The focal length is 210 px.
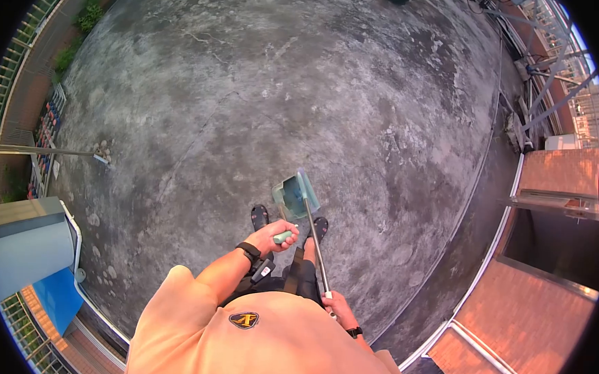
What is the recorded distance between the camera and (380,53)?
119.8 centimetres

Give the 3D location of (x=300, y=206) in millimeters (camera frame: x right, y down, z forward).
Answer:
(5, 112, 1206)

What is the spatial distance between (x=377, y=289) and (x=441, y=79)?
5.572 feet

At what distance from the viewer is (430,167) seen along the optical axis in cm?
128.6

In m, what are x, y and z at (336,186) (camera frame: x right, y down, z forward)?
(0.223, -0.002, 1.259)

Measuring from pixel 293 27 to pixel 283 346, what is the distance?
5.256ft

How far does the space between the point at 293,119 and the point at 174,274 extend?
1087 mm

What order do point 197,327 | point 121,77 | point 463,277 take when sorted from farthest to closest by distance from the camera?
1. point 463,277
2. point 121,77
3. point 197,327

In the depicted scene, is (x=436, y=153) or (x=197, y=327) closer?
(x=197, y=327)

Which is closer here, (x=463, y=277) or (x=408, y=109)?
(x=408, y=109)

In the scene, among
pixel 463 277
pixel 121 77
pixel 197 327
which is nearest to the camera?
pixel 197 327

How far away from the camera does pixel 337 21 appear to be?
3.823 feet

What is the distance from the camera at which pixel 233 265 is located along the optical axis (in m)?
0.401

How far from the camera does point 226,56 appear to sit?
1.132 metres

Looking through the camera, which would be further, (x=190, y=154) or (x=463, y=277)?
(x=463, y=277)

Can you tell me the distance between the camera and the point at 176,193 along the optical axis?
1.159m

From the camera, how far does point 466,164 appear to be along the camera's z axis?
128.8cm

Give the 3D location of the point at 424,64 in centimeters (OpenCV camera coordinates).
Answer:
(98.2, -94.8, 121.4)

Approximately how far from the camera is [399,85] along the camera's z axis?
1.241 m

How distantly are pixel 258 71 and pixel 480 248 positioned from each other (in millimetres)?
2392

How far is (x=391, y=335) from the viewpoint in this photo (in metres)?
1.397

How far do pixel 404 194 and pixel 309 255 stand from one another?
0.780 m

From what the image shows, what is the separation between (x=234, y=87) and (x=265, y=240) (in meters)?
1.052
